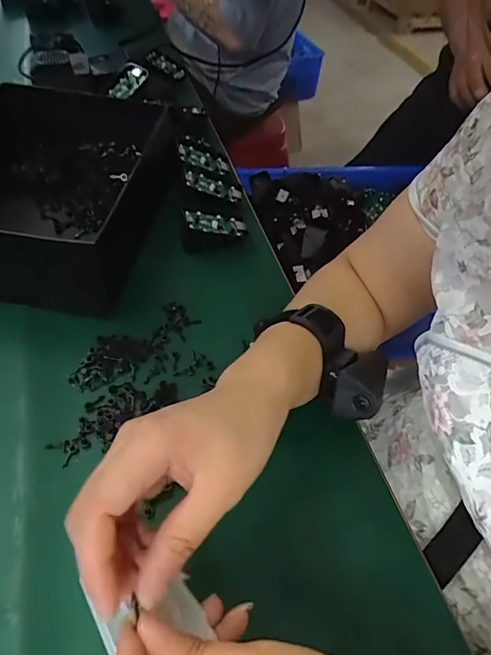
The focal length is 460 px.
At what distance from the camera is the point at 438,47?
226.1cm

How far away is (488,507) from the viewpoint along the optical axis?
240 millimetres

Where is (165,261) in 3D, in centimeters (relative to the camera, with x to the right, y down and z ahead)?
(-7.7, -6.4, 44.2)

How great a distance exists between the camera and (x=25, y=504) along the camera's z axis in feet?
0.96

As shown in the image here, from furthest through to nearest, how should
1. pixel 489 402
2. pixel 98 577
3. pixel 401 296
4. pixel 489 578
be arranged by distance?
pixel 401 296 → pixel 489 578 → pixel 489 402 → pixel 98 577

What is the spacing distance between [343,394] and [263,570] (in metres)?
0.12

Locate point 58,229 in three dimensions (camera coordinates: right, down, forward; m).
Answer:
(-0.189, -0.099, 0.463)

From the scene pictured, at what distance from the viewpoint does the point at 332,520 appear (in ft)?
0.99

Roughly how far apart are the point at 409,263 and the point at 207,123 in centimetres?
36.7

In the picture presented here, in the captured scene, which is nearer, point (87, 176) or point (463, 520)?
point (463, 520)

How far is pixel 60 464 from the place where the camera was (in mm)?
317

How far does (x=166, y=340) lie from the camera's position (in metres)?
0.39

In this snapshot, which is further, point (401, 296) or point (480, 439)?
point (401, 296)

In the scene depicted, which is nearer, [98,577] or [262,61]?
[98,577]

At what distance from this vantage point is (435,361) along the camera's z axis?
0.901 ft

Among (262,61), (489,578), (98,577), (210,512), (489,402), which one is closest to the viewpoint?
(98,577)

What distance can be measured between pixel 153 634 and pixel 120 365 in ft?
0.70

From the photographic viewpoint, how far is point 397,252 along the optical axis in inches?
13.52

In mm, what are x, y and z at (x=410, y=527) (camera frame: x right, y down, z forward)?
(123, 149, 341)

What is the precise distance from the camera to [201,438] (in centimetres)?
21.5

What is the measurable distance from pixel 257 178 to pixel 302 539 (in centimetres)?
69.1

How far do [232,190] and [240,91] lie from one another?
1.515ft

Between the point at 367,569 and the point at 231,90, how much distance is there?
0.82m
